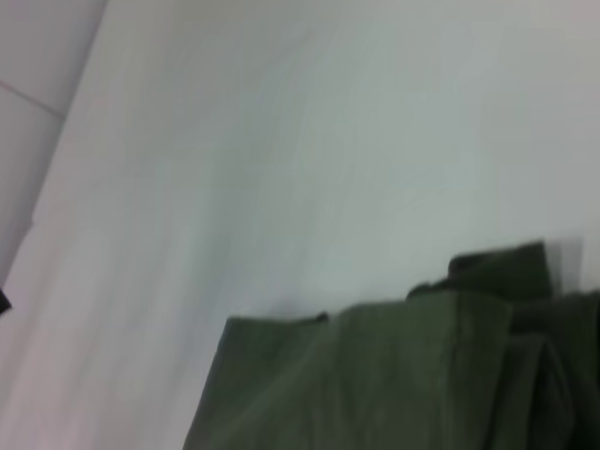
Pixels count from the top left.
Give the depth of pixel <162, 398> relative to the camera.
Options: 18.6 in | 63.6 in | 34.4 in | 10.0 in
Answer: 18.6 in
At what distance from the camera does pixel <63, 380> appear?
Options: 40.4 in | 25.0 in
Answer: 25.0 in
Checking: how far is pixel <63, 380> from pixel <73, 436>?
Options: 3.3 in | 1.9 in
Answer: 3.3 in
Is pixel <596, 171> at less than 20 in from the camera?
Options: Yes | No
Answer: Yes
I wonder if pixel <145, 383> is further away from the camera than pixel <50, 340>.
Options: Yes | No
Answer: No
